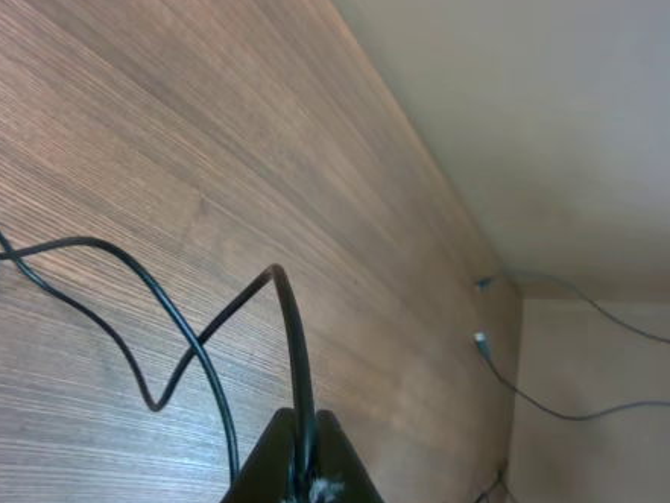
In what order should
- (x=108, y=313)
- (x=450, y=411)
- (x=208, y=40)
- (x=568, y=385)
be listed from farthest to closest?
(x=568, y=385)
(x=450, y=411)
(x=208, y=40)
(x=108, y=313)

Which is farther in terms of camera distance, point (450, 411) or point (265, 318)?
point (450, 411)

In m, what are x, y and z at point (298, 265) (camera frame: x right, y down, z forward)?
(-0.035, 0.013, 0.460)

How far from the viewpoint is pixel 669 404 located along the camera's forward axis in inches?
37.21

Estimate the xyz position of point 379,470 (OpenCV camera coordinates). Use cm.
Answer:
(5.1, 25.8, 57.8)

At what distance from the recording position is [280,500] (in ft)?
0.195

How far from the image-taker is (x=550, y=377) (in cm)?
107.1

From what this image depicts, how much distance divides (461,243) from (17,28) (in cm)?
68.7

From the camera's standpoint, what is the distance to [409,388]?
25.53 inches

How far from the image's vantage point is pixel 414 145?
677mm

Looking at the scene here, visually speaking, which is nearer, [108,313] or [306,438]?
[306,438]

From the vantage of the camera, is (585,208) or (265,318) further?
(585,208)

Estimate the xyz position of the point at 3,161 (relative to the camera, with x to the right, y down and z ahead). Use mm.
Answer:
(-176, -48, 252)

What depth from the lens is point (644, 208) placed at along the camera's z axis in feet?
2.484

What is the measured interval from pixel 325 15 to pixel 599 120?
1.172 feet

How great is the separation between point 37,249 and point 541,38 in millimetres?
512

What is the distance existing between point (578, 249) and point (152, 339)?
0.814 m

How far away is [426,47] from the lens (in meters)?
0.566

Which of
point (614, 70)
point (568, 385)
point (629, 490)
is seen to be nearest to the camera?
point (614, 70)

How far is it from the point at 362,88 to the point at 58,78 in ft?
1.163

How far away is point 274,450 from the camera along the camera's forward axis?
0.237 feet

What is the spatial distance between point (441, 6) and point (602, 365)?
0.834 metres

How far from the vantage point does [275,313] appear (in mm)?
431
